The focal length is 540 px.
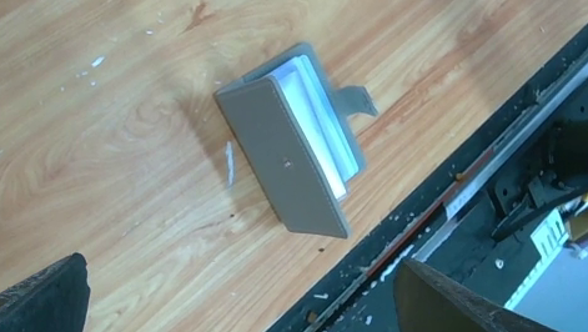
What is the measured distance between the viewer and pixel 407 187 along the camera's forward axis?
0.45 meters

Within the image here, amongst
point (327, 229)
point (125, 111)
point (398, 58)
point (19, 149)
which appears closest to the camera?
point (19, 149)

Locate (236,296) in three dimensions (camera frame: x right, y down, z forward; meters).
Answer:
(-0.040, 0.089, 0.363)

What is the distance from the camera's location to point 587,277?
58.1cm

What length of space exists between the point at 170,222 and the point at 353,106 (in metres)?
0.16

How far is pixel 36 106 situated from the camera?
0.980 ft

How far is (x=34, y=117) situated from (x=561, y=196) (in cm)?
46.7

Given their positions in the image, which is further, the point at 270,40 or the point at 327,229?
the point at 270,40

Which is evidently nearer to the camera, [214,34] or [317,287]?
[214,34]

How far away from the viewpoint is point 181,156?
0.34m

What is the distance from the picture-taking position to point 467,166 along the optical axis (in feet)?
1.62

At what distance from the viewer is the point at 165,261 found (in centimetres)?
33.6

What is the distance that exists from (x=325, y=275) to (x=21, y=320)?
1.046 feet

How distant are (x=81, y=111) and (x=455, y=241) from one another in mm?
327

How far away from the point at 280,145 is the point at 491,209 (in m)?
0.25

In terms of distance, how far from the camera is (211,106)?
14.06 inches

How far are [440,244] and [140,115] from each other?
0.28m

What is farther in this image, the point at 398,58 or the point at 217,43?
the point at 398,58

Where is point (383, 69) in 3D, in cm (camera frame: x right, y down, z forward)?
(6.9, -7.5, 43.8)

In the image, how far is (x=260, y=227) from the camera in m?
0.38

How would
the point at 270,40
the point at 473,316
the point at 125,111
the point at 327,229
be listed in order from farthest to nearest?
the point at 270,40, the point at 327,229, the point at 125,111, the point at 473,316

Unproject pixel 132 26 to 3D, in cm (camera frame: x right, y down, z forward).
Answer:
(-9.9, -8.5, 33.0)

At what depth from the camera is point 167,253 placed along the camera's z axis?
0.34 m
